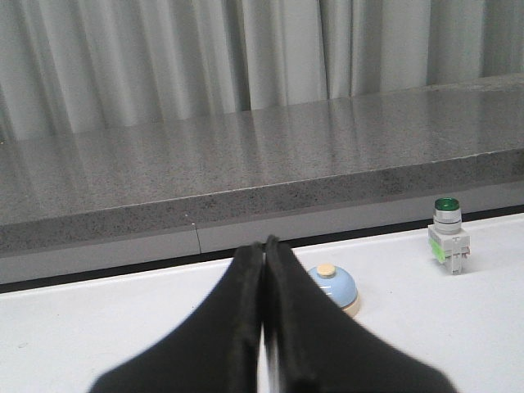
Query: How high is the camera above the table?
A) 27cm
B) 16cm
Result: A) 27cm
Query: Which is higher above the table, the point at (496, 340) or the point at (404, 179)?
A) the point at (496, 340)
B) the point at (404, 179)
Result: B) the point at (404, 179)
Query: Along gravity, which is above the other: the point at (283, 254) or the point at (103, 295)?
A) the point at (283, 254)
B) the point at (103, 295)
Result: A) the point at (283, 254)
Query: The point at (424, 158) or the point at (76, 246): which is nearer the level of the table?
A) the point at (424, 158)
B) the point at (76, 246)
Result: B) the point at (76, 246)
